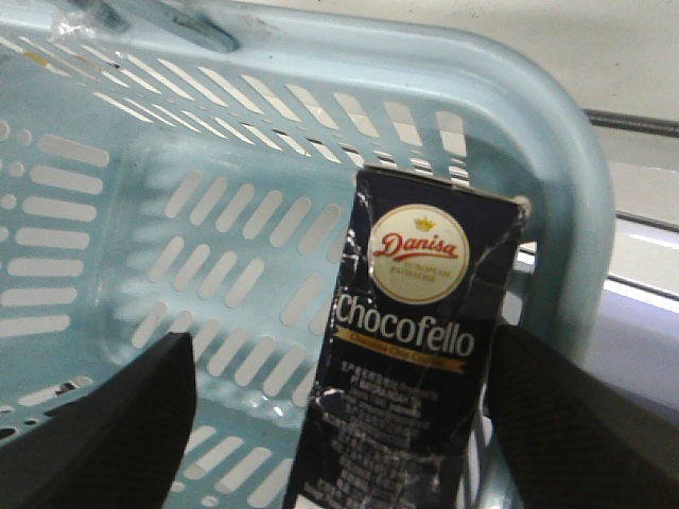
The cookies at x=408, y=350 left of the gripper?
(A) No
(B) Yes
(A) No
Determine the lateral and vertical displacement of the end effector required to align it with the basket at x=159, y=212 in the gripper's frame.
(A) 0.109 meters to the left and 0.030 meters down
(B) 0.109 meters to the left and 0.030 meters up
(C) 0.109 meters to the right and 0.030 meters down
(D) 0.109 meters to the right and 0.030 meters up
(A) 0.109 meters to the left and 0.030 meters down
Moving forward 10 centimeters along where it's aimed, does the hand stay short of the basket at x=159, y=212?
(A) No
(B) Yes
(B) Yes
